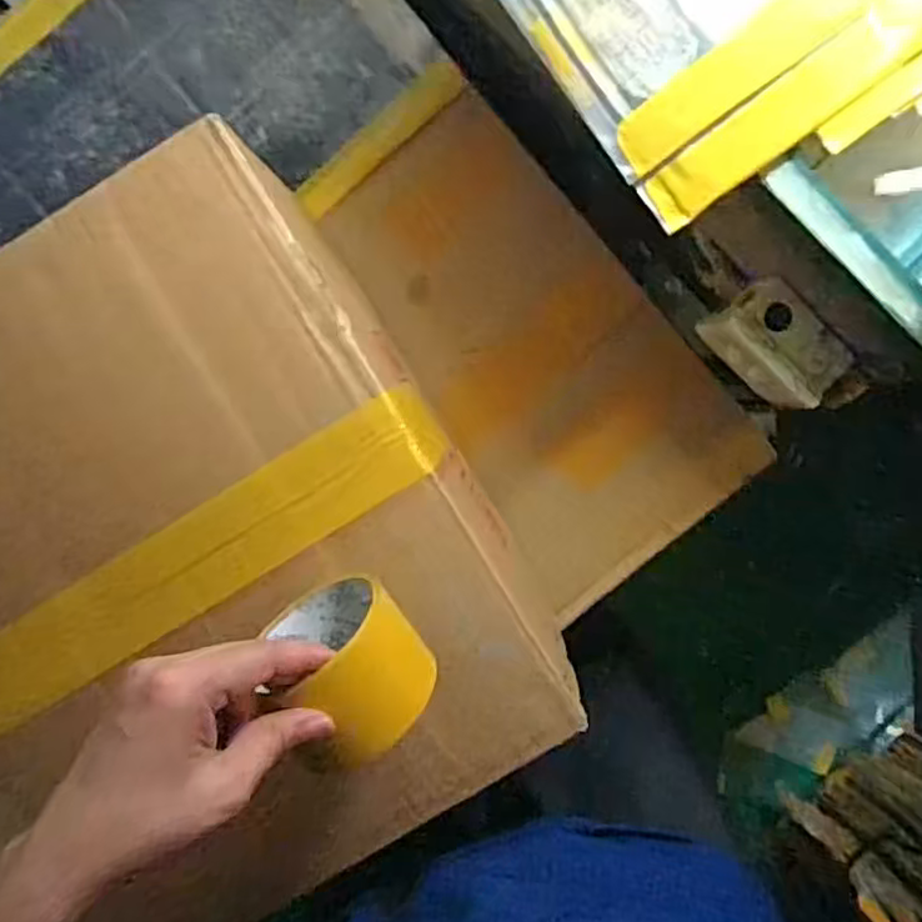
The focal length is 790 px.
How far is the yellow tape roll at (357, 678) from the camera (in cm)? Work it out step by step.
Endpoints: (290, 606), (401, 739)
Real size: about 9.3 cm
Apparent size = sqrt((401 - 290)^2 + (739 - 606)^2) = 173 px
Depth = focal length * real size / apparent size = 790 * 9.3 / 173 = 42.5 cm
